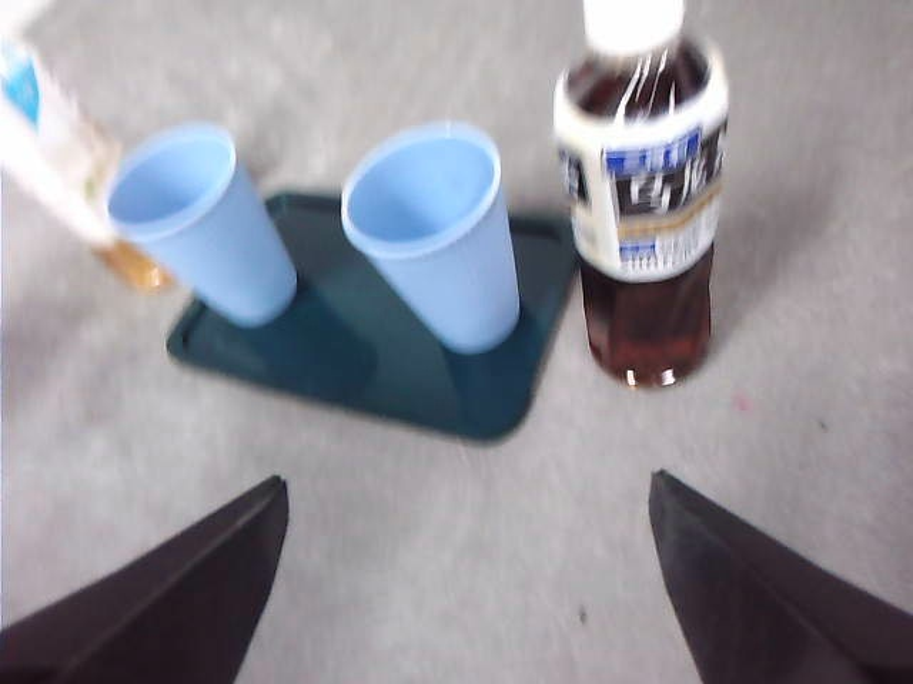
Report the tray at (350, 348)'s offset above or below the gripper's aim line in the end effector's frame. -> 8.3 cm down.
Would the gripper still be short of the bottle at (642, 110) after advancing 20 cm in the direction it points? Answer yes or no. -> No.
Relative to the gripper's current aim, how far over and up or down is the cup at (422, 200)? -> 2.6 cm left; 1.4 cm up.
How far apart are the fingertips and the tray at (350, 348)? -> 30.2 cm.
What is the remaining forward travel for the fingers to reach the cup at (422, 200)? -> 26.9 cm.
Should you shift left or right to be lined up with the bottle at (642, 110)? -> Right.
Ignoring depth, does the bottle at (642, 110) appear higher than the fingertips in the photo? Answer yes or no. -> Yes.
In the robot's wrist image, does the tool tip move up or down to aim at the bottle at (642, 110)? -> Up.
